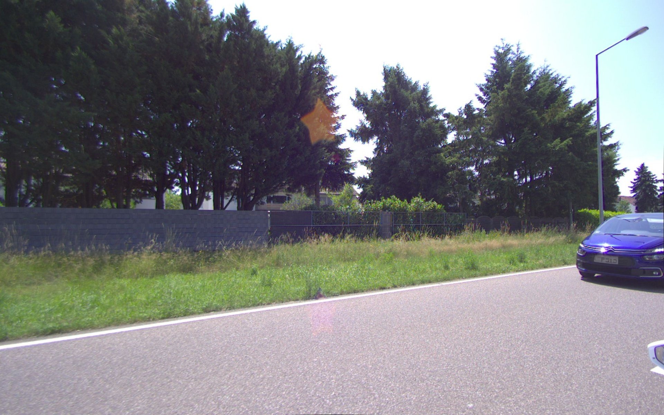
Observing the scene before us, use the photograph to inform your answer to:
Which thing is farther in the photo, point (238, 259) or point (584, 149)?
point (584, 149)

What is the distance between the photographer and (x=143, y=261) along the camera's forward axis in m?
8.36

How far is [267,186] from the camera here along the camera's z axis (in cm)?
1585

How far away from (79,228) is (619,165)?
39916mm

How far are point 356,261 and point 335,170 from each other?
44.5 feet

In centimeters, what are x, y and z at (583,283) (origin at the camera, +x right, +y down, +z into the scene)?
(545, 155, 746)

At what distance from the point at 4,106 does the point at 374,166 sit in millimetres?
25043

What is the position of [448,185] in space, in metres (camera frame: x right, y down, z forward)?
(8.89, -1.84, 26.68)

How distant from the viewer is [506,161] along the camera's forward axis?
88.9ft

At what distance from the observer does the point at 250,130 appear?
1365 centimetres

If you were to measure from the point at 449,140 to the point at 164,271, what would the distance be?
24.9 meters

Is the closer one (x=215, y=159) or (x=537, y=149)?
(x=215, y=159)

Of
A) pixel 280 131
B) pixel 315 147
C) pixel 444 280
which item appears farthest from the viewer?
pixel 315 147

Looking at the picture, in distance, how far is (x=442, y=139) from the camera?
2728 centimetres

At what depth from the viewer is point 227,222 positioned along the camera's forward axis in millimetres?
16300

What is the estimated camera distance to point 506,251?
41.7 feet

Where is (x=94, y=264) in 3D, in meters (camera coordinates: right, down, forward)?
(-5.53, 1.20, 7.84)

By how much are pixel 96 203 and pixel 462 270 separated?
15.2m

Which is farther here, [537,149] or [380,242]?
[537,149]

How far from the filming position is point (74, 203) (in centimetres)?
1484

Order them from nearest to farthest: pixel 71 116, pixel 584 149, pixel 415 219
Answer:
pixel 71 116, pixel 415 219, pixel 584 149

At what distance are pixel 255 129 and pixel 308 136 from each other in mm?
2704

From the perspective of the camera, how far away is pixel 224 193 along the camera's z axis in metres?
20.7
